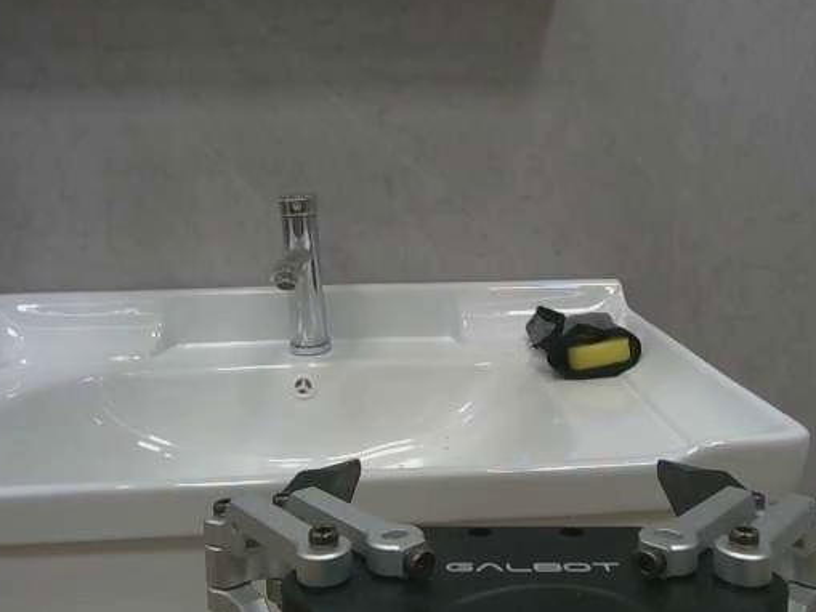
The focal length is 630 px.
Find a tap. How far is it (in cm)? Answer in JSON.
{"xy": [297, 226], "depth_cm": 70.7}
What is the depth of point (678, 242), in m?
0.854
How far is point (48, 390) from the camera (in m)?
0.643
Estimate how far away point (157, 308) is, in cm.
77.8
